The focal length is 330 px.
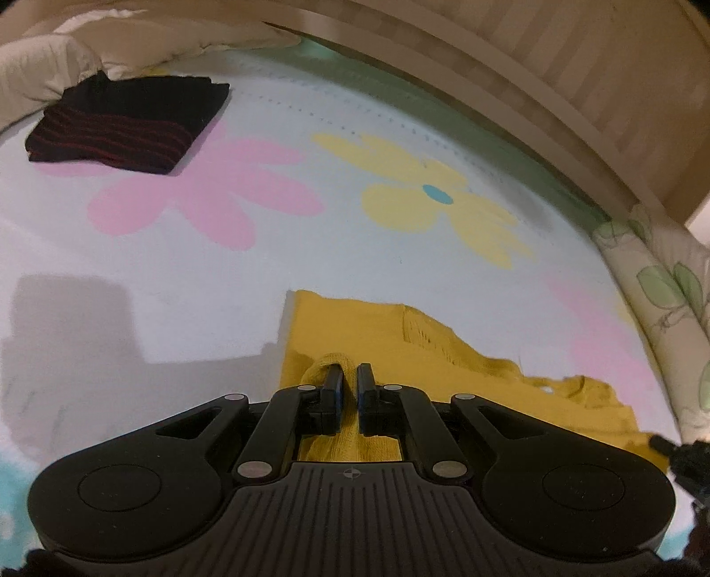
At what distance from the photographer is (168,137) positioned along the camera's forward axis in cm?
26.0

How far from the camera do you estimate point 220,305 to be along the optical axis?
0.192 metres

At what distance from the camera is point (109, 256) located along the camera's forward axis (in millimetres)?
175

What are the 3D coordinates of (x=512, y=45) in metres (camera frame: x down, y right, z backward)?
(-0.737, 0.471, -0.670)

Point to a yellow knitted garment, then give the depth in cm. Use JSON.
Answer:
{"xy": [387, 337], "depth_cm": 22.5}

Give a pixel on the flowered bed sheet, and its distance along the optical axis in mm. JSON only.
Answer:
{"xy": [248, 258], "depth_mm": 225}

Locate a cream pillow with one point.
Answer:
(40, 75)

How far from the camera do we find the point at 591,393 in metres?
0.276

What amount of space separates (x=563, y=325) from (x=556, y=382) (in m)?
0.112

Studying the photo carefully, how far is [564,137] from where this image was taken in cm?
81.0

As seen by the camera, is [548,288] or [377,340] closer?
[377,340]

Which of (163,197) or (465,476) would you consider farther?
(163,197)

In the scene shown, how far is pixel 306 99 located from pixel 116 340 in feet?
1.573

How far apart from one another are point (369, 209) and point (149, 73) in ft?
1.376

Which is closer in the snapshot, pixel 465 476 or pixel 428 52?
pixel 465 476

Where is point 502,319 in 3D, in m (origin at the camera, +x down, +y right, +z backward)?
(0.023, 0.148, -0.303)

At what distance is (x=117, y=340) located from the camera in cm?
14.8

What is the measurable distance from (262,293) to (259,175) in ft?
0.473

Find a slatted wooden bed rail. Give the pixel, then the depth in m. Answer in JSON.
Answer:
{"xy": [510, 67], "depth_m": 0.692}

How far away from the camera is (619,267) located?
0.586 metres

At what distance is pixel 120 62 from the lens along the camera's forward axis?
0.306 m
